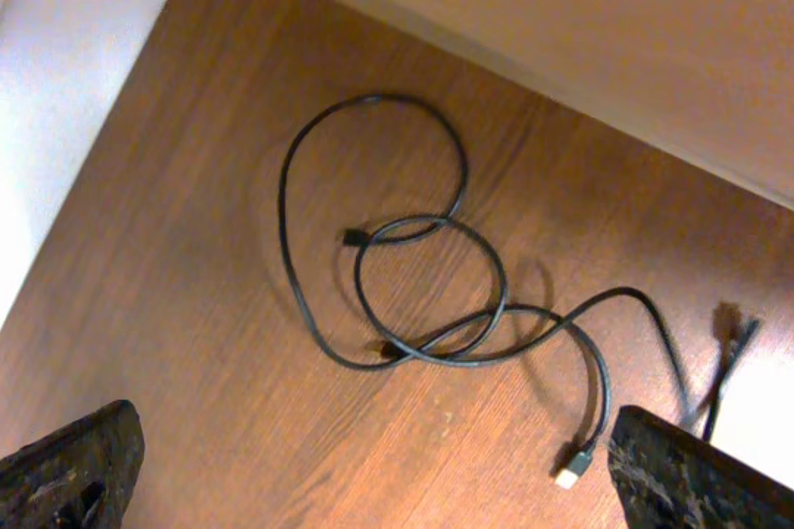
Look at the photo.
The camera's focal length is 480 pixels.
The distance from the fingertips to the light-tipped plug at (x=580, y=462) is 33 centimeters.
